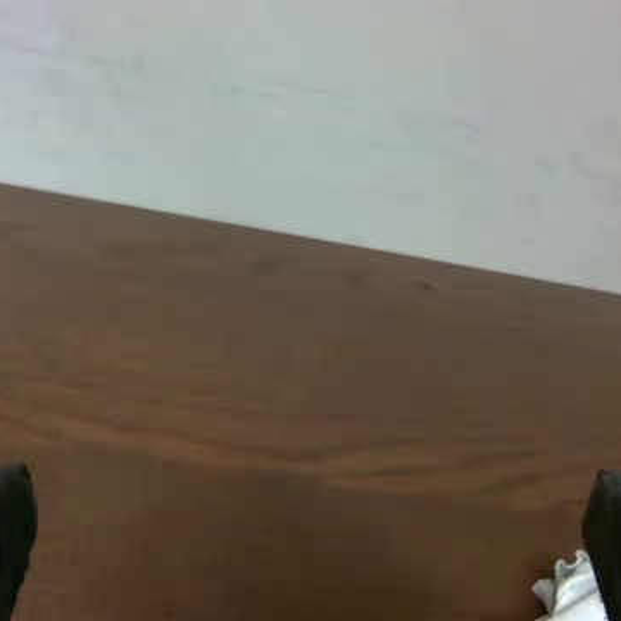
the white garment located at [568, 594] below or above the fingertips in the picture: below
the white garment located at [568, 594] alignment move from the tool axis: right by 11.5 cm / down by 14.7 cm
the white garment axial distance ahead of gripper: 10.0 cm
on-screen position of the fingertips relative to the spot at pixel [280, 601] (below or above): above
